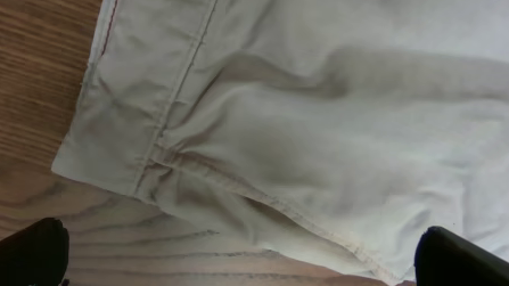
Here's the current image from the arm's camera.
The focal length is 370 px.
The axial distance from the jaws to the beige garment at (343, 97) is 3.8 inches.
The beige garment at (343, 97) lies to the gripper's right.
